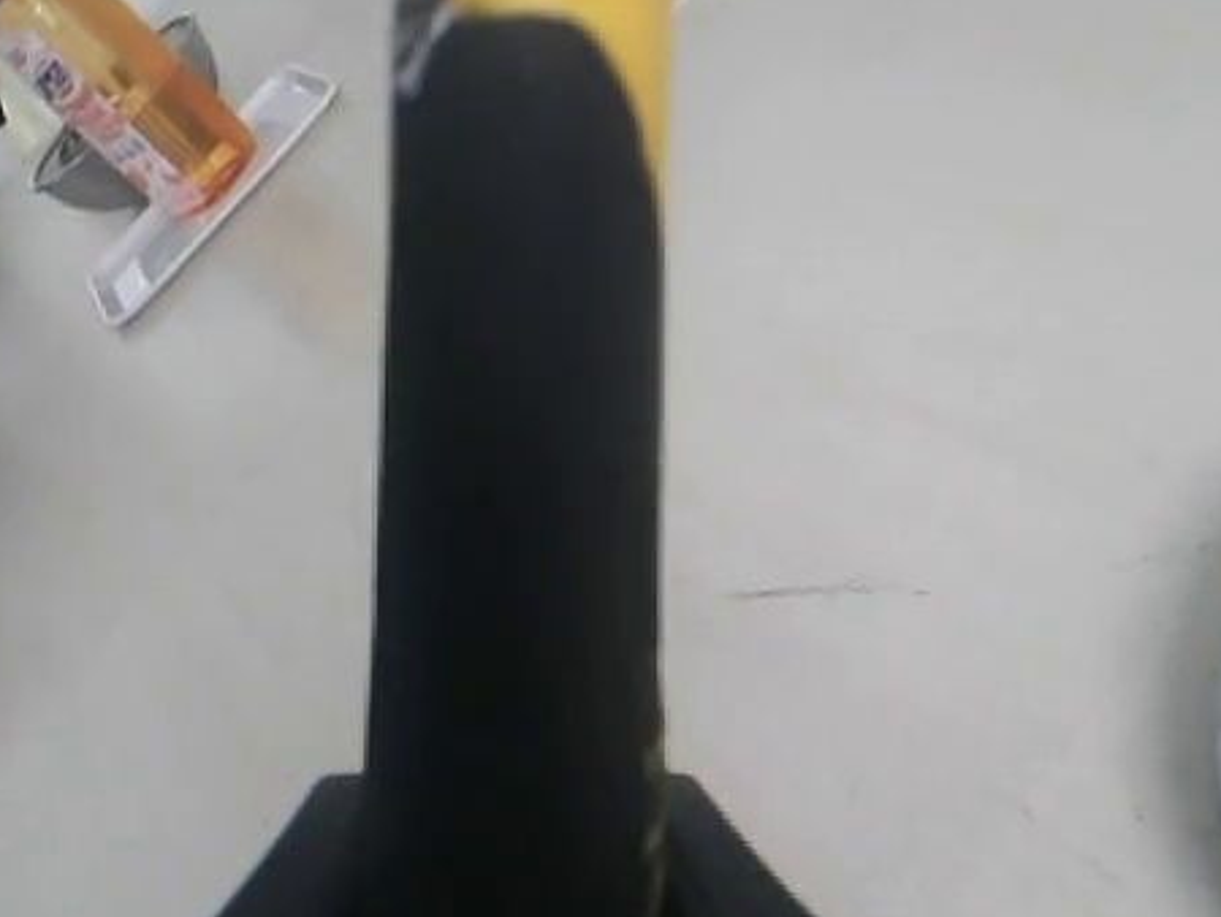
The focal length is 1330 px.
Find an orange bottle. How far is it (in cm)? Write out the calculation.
Pixel: (66, 28)
Endpoints: (55, 111), (142, 21)
Span in pixels = √((142 - 55)² + (111 - 21)²) = 125 px
True span ≈ 10.5 cm
Distance = focal length · true span / span in pixels = 1330 · 10.5 / 125 = 111.7 cm
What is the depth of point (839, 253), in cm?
50.1
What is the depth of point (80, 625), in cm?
76.1
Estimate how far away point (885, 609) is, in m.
0.38
